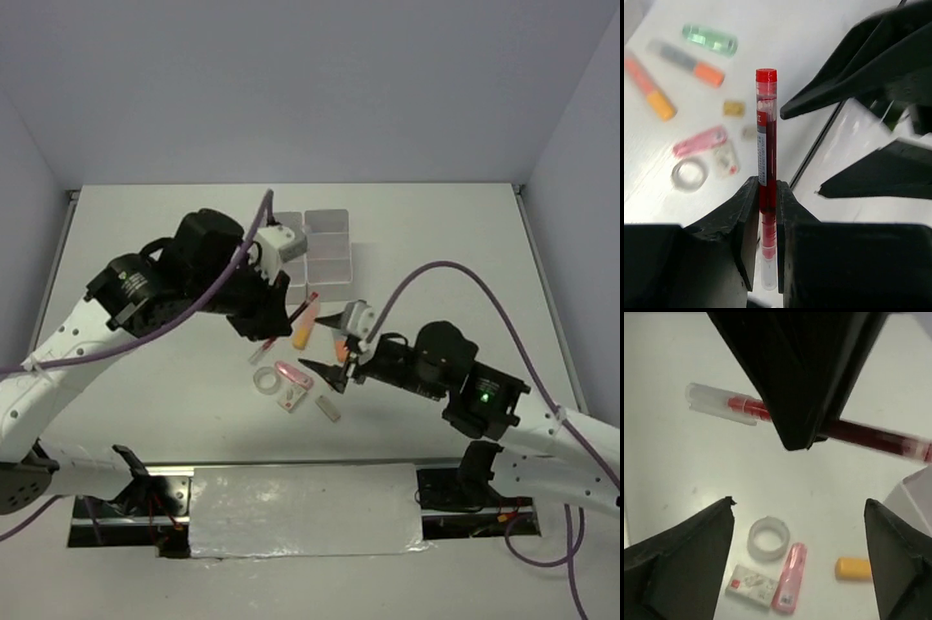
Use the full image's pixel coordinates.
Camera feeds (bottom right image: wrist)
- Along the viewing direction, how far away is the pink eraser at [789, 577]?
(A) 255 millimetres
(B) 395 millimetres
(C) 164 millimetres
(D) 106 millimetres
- B
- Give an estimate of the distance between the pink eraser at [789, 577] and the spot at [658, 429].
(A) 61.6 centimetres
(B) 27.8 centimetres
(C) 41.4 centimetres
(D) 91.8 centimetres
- B
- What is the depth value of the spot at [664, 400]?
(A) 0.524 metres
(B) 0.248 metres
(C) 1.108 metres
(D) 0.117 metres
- A
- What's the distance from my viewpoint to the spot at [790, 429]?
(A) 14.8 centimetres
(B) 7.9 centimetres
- A
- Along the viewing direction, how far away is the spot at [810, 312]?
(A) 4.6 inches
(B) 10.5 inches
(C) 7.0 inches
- A
